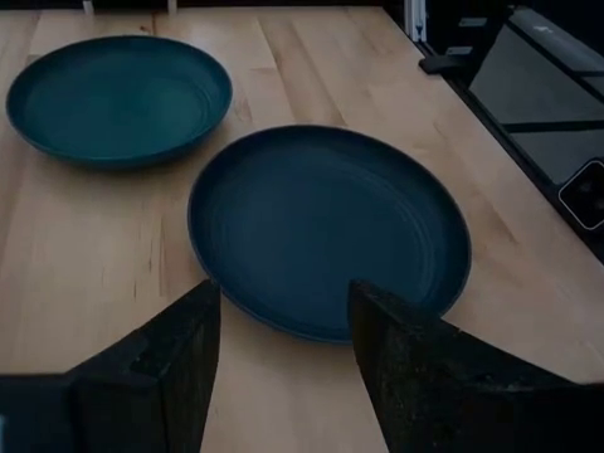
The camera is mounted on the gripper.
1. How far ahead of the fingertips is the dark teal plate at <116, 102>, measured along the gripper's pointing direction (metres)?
About 0.317 m along the axis.
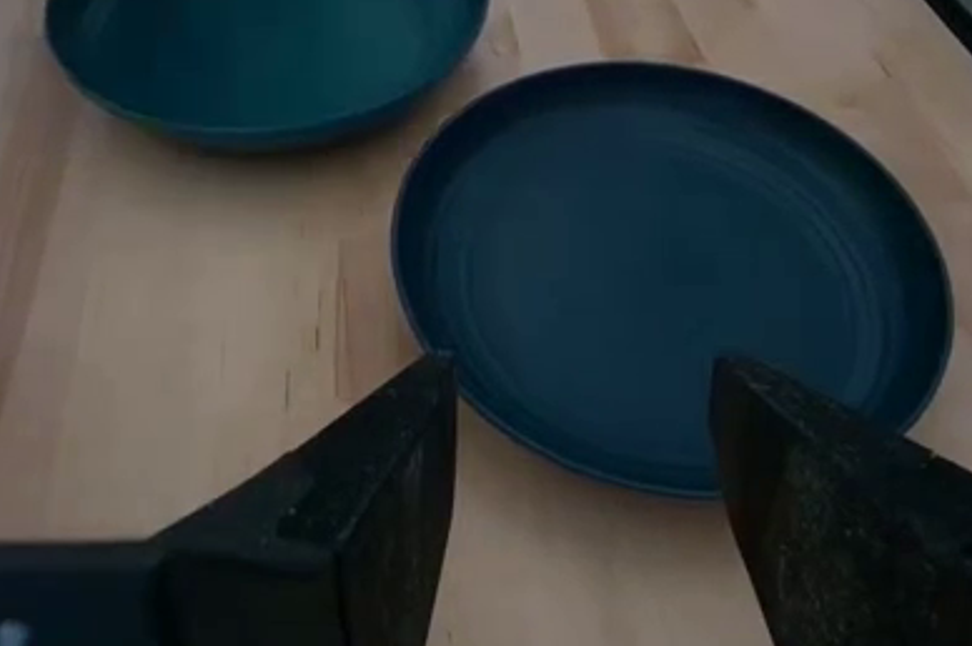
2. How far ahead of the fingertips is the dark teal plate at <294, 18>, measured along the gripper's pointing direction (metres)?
About 0.319 m along the axis.
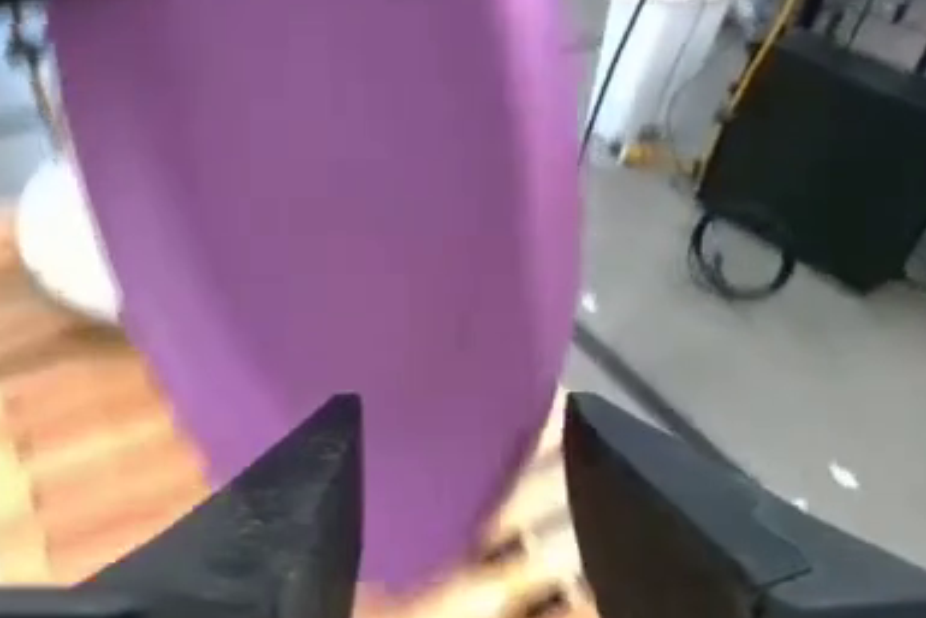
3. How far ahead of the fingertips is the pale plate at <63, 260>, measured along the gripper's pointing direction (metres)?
About 0.286 m along the axis.
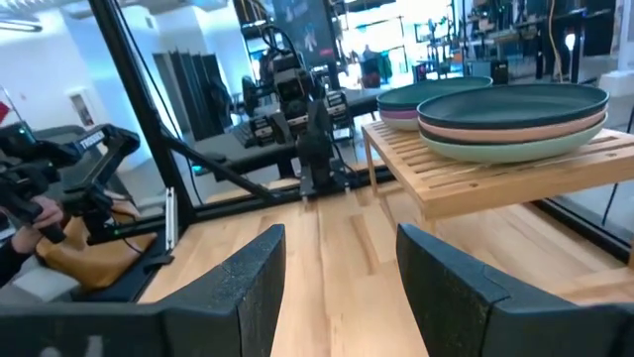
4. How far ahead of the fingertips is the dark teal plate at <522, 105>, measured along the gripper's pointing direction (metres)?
About 0.352 m along the axis.
